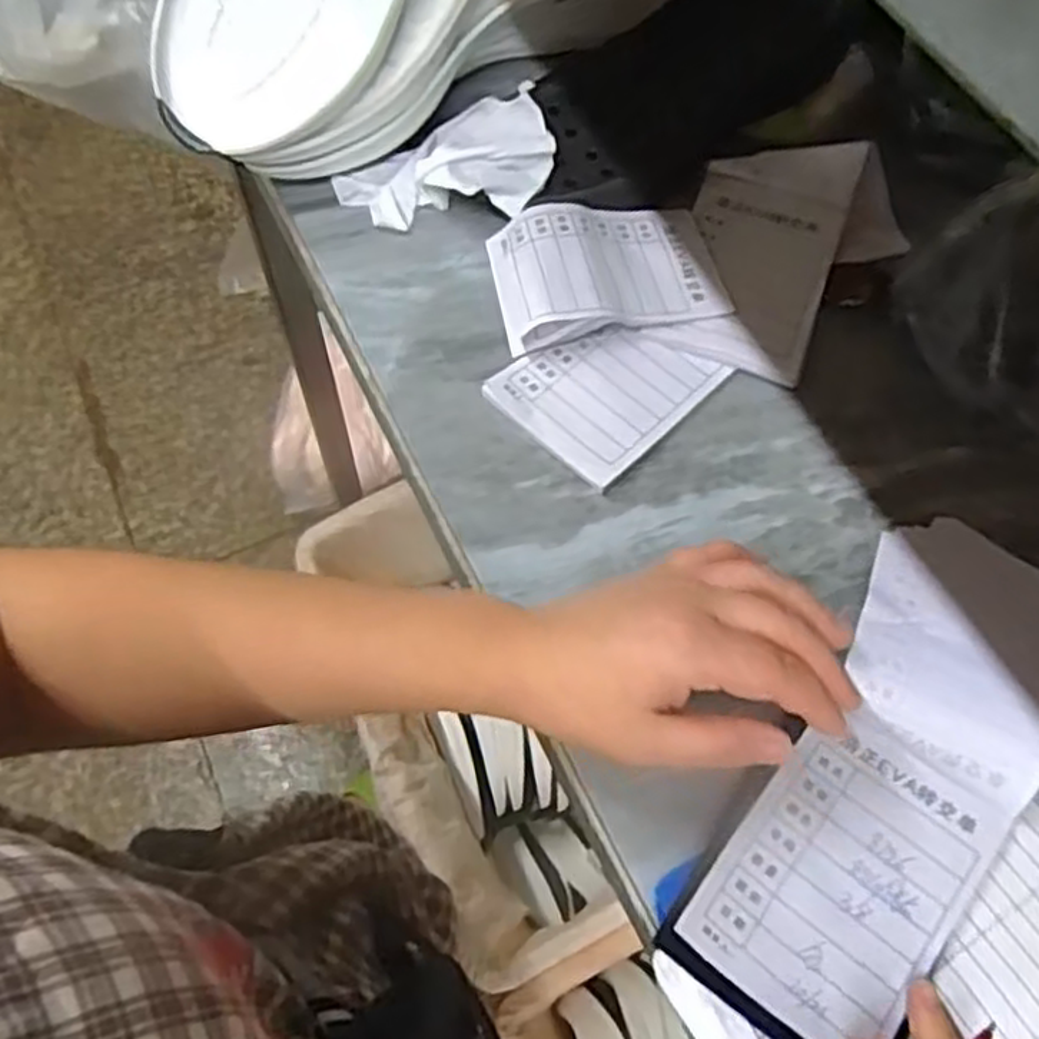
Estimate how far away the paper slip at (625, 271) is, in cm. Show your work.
Edges: (495, 288), (705, 246)
Real span ≈ 11.6 cm
Span in pixels = √((705 − 495)² + (288 − 246)²) = 214 px
Focal length ≈ 930 px
Distance = focal length × real span ÷ span in pixels = 930 × 11.6 ÷ 214 = 50.4 cm
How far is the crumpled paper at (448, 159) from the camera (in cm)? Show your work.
Edges: (340, 204), (535, 101)
Real span ≈ 12.7 cm
Span in pixels = √((535 − 340)² + (204 − 101)²) = 221 px
Distance = focal length × real span ÷ span in pixels = 930 × 12.7 ÷ 221 = 53.4 cm
